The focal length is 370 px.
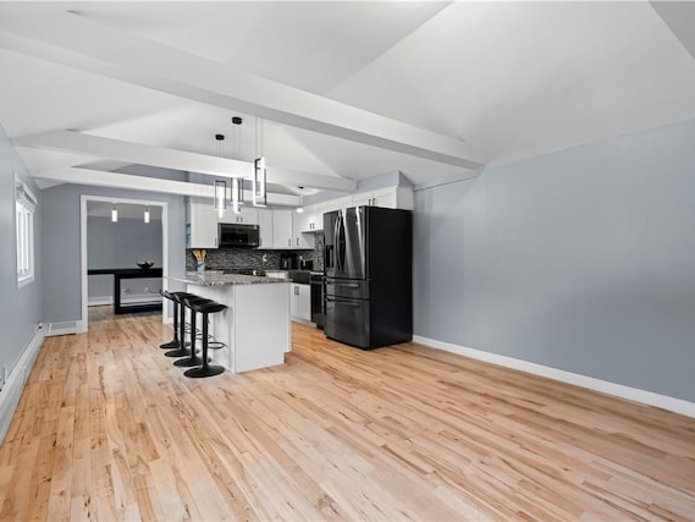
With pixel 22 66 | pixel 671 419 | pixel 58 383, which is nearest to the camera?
pixel 22 66

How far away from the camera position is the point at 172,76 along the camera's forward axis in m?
2.03

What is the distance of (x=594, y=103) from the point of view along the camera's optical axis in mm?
2963

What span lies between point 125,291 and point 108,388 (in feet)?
21.3

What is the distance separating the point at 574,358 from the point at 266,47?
12.5 ft

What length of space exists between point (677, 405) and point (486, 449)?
177 cm

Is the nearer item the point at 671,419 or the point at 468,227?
the point at 671,419

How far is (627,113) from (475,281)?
2.09 meters

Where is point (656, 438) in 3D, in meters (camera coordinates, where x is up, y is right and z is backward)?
(-1.16, 2.03, -2.46)

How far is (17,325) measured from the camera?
3.44 m

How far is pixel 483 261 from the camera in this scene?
424cm

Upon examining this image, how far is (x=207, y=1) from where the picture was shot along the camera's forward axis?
6.86ft

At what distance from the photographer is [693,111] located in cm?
277

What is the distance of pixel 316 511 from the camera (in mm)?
1696

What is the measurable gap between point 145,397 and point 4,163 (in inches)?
88.3

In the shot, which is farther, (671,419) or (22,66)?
(671,419)

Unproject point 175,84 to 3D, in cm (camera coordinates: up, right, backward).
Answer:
(102, -100, -209)

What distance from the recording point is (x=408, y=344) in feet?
16.3

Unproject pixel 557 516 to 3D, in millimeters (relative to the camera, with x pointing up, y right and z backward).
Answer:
(-1166, 957, -1696)

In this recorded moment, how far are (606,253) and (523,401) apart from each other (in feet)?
4.88

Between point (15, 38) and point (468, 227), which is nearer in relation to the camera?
point (15, 38)

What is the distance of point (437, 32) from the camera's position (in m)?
2.76

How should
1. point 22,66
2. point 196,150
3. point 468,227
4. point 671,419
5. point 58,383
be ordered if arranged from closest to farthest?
point 22,66 → point 671,419 → point 58,383 → point 468,227 → point 196,150
